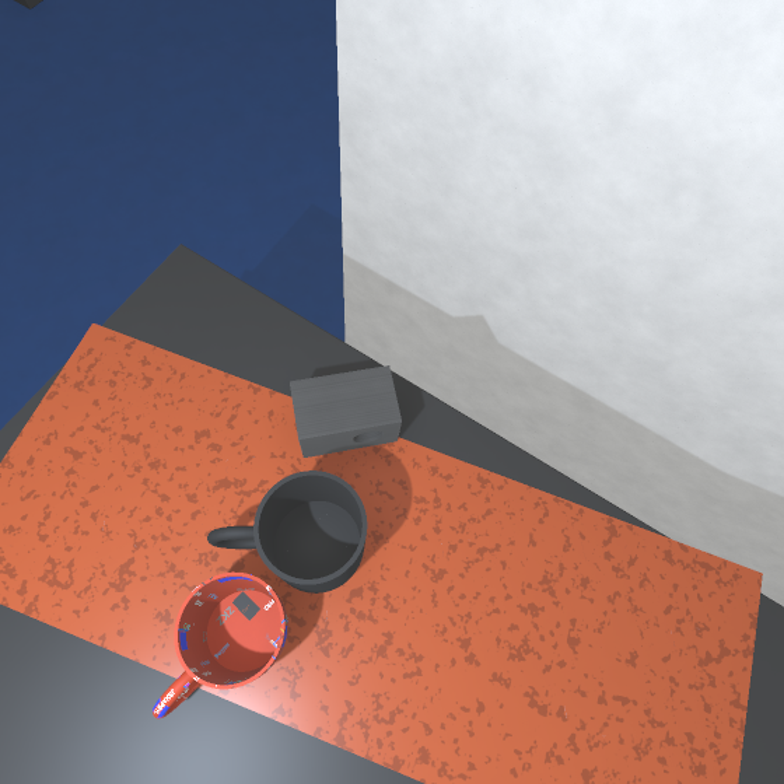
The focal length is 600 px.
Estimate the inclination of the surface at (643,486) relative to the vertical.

0°

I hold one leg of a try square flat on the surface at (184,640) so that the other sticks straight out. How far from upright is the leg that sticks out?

87°

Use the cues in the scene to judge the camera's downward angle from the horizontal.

67°

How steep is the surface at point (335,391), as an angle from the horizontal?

0°

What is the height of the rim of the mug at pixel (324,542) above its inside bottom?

91 mm

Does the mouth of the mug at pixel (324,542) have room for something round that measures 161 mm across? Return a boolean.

False

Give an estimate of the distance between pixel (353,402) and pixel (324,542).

127 mm

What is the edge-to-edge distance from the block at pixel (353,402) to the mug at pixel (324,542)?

39 mm

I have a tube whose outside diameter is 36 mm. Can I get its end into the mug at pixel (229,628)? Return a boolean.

True

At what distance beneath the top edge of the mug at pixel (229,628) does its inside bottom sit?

69 mm

